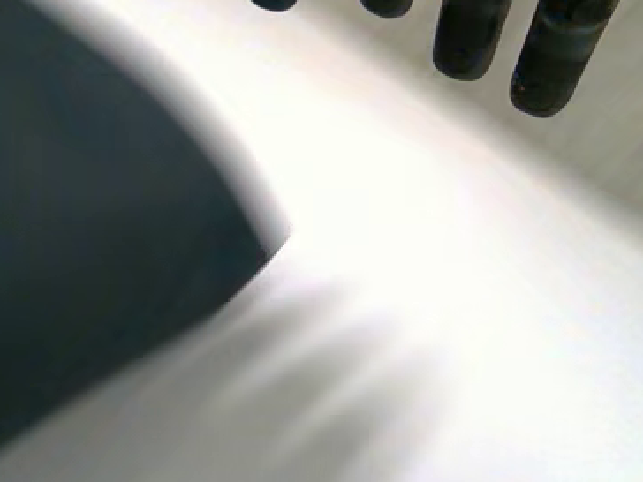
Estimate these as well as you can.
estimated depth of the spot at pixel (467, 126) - 67 centimeters
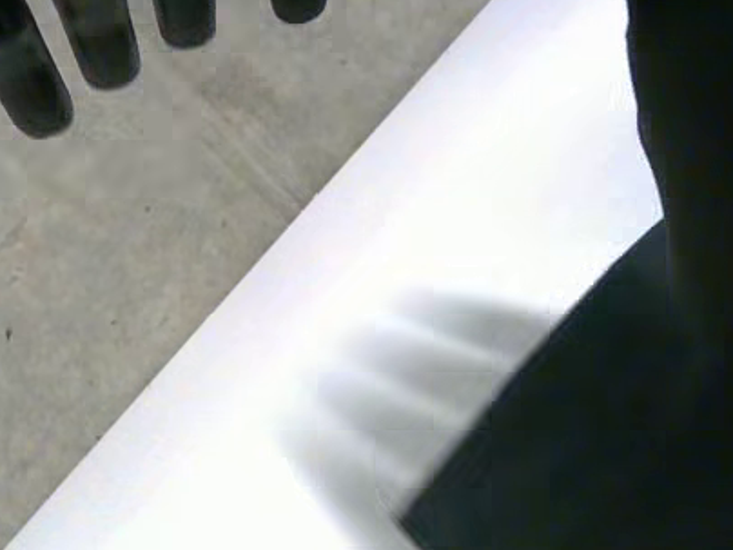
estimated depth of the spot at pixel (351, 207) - 50 centimeters
